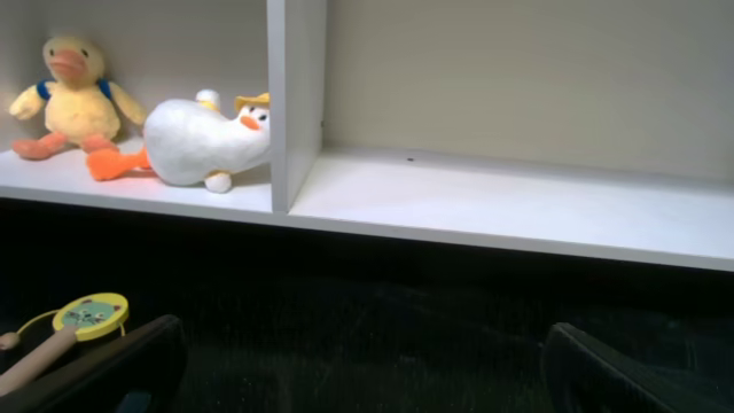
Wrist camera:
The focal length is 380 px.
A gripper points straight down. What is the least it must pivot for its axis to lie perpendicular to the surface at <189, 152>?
83 deg.

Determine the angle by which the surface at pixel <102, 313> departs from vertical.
85 deg.

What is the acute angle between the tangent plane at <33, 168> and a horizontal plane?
0 deg.

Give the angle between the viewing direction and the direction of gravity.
61 deg.

